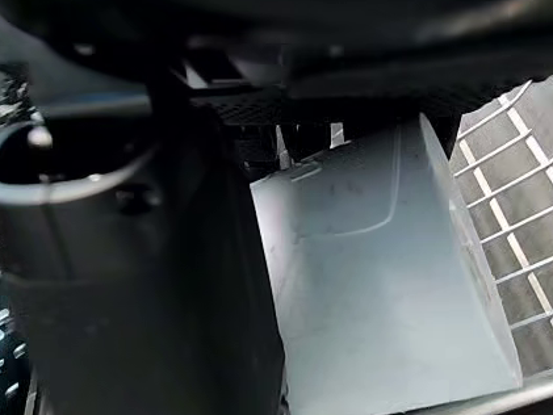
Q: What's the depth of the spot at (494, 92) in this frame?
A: 68 millimeters
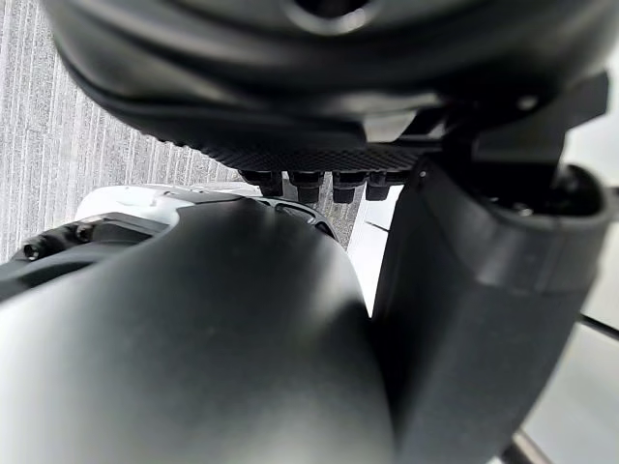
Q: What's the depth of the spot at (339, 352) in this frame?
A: 67 millimeters
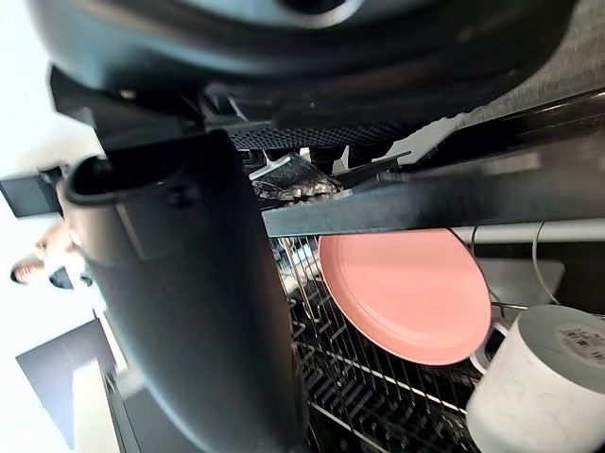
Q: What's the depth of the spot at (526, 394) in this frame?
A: 170 millimeters
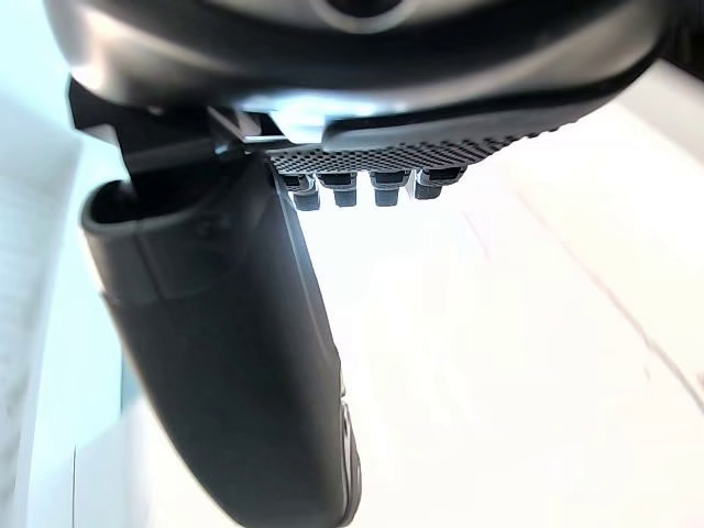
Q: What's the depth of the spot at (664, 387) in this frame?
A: 588 millimeters
